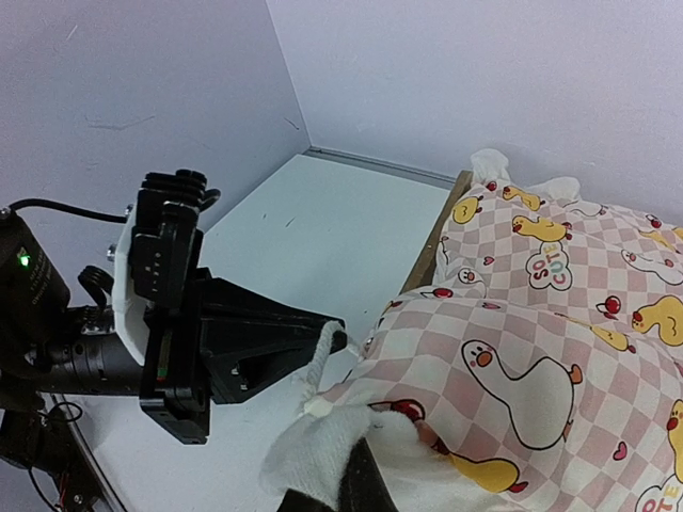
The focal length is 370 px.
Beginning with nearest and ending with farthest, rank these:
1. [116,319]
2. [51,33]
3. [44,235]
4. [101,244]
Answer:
[116,319], [51,33], [44,235], [101,244]

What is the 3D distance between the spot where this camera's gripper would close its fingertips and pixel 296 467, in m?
0.025

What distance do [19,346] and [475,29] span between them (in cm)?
60.4

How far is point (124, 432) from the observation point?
42.6 centimetres

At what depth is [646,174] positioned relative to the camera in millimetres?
394

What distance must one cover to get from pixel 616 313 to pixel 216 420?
44.1cm

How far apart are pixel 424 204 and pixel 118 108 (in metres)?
0.529

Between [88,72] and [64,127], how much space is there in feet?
0.301

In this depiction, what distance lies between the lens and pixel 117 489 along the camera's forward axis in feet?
1.197

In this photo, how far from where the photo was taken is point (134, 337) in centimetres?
14.9

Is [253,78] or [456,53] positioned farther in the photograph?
[253,78]

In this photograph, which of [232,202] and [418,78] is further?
[232,202]

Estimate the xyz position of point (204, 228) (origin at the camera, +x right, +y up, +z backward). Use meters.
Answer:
(-0.259, 0.057, -0.704)

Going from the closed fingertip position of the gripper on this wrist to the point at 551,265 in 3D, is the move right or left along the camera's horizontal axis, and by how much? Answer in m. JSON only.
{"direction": "right", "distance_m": 0.163}

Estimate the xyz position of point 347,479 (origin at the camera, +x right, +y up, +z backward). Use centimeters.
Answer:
(0.3, -4.8, -6.9)

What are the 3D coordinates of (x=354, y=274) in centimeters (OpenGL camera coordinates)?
(3.0, -2.5, -53.1)

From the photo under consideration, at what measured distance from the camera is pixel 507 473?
4.63 inches

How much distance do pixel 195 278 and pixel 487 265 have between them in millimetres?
215

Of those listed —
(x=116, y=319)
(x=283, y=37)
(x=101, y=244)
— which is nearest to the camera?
(x=116, y=319)

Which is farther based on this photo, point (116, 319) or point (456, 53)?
point (456, 53)

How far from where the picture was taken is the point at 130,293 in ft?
0.438

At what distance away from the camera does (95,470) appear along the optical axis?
377 mm

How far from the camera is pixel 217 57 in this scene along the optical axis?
1.932 ft

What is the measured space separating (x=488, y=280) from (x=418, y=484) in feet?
0.614

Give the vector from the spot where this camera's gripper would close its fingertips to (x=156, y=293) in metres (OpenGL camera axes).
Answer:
(-0.069, 0.037, -0.037)

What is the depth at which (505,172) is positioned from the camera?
380 mm

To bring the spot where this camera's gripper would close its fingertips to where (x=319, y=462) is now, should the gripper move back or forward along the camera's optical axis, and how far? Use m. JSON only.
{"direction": "back", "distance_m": 0.020}
